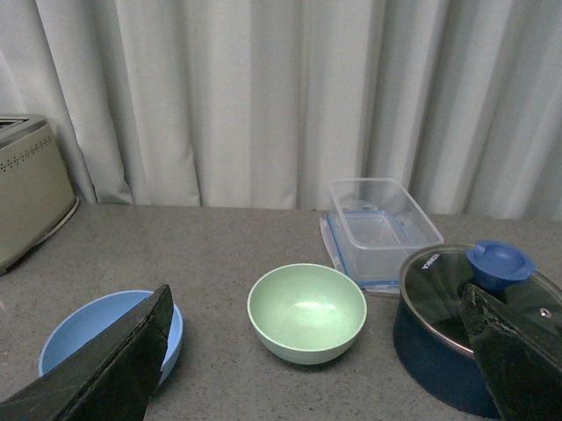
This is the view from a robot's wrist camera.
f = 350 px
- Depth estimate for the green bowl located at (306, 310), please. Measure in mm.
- ~451 millimetres.
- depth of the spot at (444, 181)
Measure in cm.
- ~67.1 centimetres.
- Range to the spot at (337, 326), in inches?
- ~16.7 inches.
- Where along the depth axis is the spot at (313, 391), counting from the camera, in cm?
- ~36.9 centimetres.
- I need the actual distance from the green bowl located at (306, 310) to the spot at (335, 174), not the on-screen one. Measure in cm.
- ~30.3 centimetres.
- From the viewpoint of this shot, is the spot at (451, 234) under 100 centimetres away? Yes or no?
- Yes.
